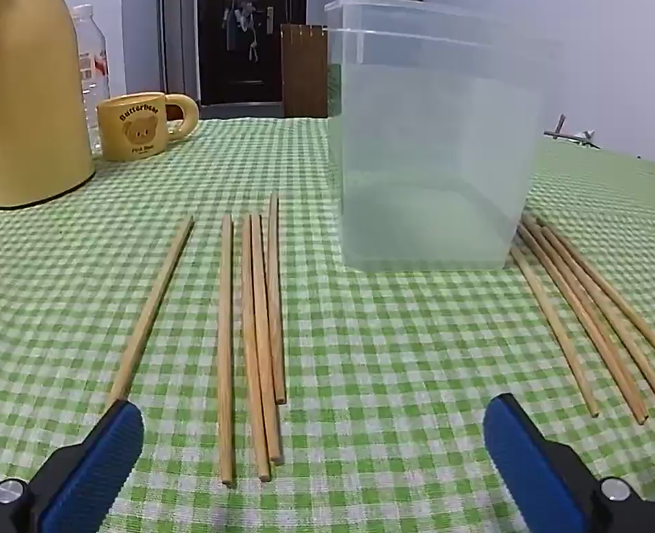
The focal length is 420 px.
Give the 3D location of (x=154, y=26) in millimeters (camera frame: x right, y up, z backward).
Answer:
(-1322, 1885, -2718)

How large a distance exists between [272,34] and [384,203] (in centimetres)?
466.7

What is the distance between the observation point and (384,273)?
0.962 ft

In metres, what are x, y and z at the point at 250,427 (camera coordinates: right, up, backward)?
(-0.035, -0.072, -0.180)

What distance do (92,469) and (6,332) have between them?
20.7cm

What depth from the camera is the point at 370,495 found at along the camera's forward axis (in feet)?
0.499

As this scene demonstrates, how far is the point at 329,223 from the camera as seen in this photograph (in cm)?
35.5

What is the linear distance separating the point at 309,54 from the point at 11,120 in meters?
1.047

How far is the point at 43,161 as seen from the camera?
372 millimetres

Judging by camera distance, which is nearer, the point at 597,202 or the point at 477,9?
the point at 597,202

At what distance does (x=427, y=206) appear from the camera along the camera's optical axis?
270mm

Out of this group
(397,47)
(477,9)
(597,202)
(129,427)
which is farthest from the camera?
(477,9)

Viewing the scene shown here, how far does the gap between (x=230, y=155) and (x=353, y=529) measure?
456mm

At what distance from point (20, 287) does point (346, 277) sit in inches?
9.62

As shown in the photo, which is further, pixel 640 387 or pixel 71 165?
pixel 71 165

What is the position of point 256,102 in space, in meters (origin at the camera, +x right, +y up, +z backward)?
(-0.794, 1.860, -4.518)

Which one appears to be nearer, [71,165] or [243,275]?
[243,275]

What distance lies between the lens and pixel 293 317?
0.812 feet

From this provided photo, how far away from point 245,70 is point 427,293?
4.723 metres

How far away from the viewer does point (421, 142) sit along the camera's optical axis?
0.245 meters

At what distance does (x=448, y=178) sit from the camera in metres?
0.260

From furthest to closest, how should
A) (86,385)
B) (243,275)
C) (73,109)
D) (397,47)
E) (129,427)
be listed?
(73,109), (243,275), (397,47), (86,385), (129,427)

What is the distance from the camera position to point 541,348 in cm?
23.1
